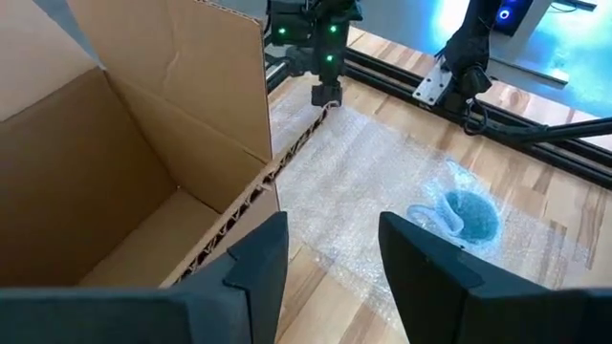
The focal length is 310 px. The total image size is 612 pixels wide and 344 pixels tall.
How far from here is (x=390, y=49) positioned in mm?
798

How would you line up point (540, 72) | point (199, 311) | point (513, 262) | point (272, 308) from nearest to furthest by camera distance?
point (199, 311)
point (272, 308)
point (513, 262)
point (540, 72)

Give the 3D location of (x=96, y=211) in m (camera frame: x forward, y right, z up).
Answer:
(0.438, -0.303, -0.053)

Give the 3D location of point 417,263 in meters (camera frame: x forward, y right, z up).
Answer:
(0.076, 0.027, -0.022)

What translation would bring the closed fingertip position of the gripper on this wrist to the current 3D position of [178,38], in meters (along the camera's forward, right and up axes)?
(0.123, -0.108, 0.122)

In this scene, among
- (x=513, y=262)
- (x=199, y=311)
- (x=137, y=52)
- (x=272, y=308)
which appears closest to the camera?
(x=199, y=311)

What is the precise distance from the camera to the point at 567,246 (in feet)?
1.644

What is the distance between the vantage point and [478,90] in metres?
0.575

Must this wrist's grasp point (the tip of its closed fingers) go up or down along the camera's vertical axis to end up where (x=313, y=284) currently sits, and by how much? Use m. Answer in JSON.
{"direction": "down", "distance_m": 0.150}

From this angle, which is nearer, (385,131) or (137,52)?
(137,52)

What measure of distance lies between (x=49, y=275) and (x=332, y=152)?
487mm

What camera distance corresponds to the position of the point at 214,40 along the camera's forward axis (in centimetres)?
20.9

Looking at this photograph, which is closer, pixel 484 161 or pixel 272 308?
pixel 272 308

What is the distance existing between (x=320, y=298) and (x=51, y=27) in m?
0.472

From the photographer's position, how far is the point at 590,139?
0.607 metres

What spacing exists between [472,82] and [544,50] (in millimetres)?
1977

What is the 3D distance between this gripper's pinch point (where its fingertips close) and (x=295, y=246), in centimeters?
41.5

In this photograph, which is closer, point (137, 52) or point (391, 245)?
point (391, 245)

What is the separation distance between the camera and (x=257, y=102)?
229 mm

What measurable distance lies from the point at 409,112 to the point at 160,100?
0.518 metres

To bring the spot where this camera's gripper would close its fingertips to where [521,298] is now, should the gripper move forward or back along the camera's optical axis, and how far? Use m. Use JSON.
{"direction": "back", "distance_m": 0.064}

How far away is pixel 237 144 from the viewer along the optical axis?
29.6cm

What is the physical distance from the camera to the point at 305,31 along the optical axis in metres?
0.507

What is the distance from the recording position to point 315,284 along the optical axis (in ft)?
1.566

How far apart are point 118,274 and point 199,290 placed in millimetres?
519

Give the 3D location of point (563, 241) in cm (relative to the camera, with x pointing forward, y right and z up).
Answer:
(50.5, 42.1, -11.0)

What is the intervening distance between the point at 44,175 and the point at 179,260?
0.705ft
